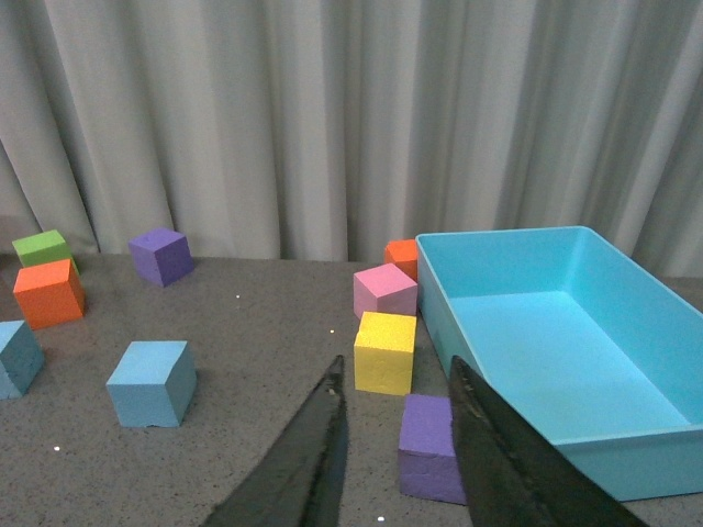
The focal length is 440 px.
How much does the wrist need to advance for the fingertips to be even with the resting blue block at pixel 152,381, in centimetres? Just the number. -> 21.4
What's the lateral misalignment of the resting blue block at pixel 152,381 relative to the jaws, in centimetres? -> left by 19.0
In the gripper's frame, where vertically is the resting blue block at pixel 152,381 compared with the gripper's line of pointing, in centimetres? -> down by 21.6
